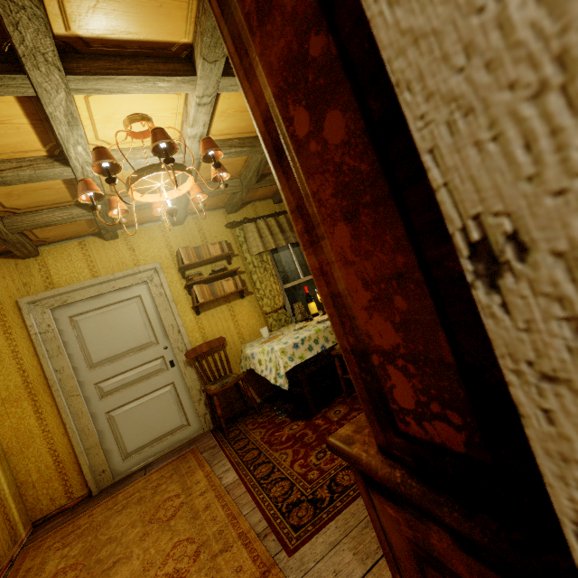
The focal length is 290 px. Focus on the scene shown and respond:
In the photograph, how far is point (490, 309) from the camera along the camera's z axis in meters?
0.26

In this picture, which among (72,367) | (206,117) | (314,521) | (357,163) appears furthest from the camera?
(72,367)

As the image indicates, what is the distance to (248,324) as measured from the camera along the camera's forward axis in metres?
4.34

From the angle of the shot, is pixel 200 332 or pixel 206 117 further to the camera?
pixel 200 332

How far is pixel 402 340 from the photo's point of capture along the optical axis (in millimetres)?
495

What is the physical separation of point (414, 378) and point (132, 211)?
3.80m

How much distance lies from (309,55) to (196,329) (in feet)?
12.8

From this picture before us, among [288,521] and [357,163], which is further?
[288,521]

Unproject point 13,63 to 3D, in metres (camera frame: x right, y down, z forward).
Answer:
(-1.31, -1.08, 1.38)

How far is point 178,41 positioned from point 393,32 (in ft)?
6.43

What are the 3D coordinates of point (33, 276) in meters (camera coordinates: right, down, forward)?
(-2.96, -0.14, 3.35)

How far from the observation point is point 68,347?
3426mm

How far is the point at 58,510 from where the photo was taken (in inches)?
123

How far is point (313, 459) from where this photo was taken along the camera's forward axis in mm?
2369

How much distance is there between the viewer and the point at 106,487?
332 centimetres

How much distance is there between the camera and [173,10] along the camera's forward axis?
1.47 meters

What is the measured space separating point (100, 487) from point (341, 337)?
4107 millimetres

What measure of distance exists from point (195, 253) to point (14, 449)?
286 centimetres

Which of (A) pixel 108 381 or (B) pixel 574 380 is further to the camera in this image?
(A) pixel 108 381

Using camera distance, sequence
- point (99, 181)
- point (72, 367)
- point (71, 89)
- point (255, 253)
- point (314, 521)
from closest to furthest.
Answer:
point (71, 89) → point (314, 521) → point (99, 181) → point (72, 367) → point (255, 253)

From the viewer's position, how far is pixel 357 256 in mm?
522

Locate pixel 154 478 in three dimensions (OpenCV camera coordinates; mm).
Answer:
(-1426, 2011, 3072)

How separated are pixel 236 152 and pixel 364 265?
2.71 m
